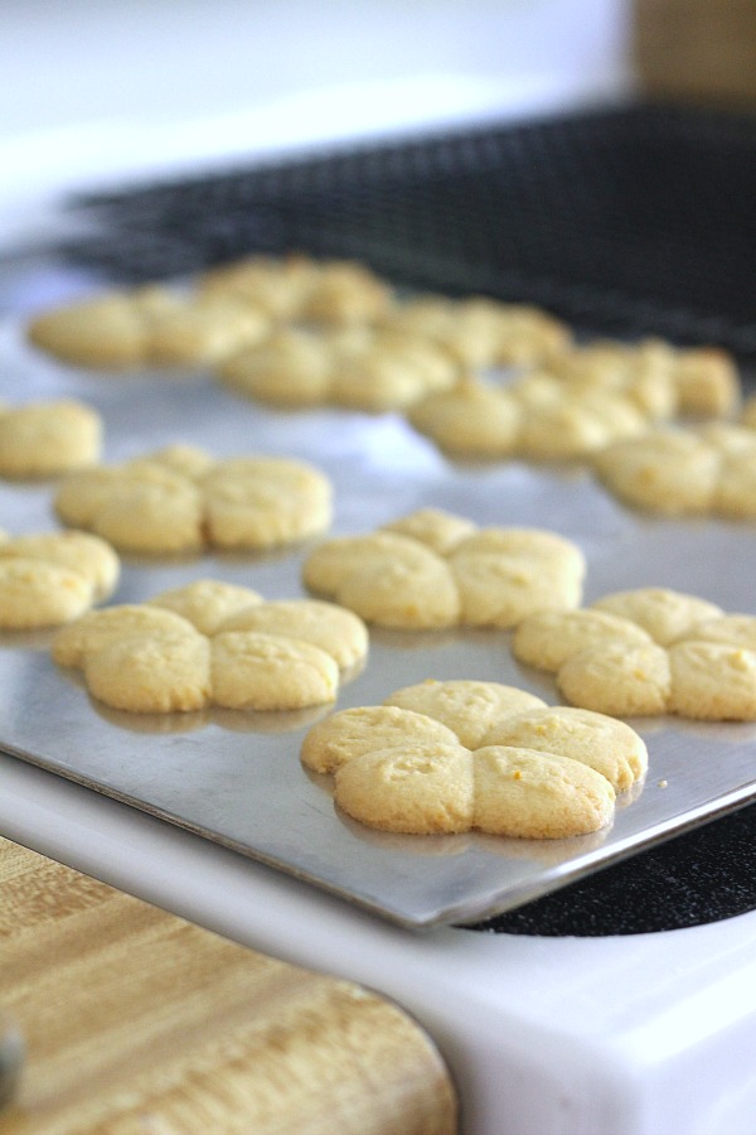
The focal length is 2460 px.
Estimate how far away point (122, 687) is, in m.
0.32
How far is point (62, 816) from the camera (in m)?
0.29
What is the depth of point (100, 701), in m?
0.32
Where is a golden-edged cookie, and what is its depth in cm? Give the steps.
Position in the image: (198, 501)
Endpoints: (54, 501), (332, 501)
Span in the image = 332 - 54 = 278 px
Physical span ≈ 4.3 cm
Distance from the camera = focal length * physical span / span in the image = 2460 * 4.3 / 278 = 38.1 cm
